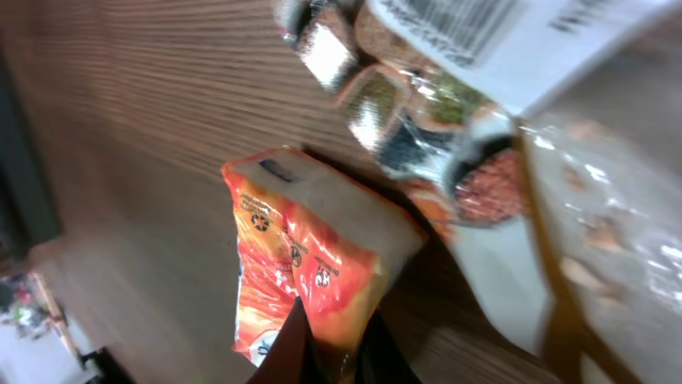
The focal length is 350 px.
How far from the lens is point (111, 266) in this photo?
285 mm

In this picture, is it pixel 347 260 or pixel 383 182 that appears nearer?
pixel 347 260

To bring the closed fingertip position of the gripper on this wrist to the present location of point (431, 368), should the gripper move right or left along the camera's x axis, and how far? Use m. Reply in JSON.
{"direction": "right", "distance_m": 0.027}

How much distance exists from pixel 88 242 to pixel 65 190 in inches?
1.97

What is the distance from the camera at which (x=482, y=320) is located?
0.084 meters

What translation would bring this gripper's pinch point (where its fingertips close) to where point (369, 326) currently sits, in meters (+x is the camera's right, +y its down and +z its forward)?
(0.007, -0.005, -0.020)

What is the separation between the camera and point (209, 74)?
0.120m

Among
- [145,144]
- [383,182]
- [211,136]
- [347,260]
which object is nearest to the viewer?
[347,260]

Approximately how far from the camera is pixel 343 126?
0.300ft

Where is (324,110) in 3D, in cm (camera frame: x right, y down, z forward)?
(-0.4, -2.2, 9.4)

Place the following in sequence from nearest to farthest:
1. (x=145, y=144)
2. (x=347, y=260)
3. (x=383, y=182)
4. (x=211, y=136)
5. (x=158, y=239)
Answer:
(x=347, y=260), (x=383, y=182), (x=211, y=136), (x=145, y=144), (x=158, y=239)

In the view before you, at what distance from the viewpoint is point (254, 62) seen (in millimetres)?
105

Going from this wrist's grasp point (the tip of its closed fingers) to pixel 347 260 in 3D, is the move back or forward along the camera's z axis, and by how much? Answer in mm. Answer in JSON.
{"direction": "back", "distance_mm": 26}

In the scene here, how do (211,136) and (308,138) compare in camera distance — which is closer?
(308,138)

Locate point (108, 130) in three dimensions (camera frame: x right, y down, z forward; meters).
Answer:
(-0.131, -0.034, 0.196)

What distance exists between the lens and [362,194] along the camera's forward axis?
0.085 meters

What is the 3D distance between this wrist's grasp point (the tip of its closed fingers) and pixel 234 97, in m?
0.077

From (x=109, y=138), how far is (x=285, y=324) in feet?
0.593

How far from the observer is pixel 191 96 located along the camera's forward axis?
0.132m

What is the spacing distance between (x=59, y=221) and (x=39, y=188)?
0.038 m

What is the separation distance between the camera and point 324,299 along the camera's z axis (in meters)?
0.072

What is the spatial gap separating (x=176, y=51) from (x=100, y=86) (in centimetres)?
8.5

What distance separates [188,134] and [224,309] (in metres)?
0.089

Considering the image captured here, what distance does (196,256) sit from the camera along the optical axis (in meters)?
0.174

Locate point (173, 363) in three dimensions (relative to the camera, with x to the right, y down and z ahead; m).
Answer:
(-0.127, 0.133, 0.264)

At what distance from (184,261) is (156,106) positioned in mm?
83
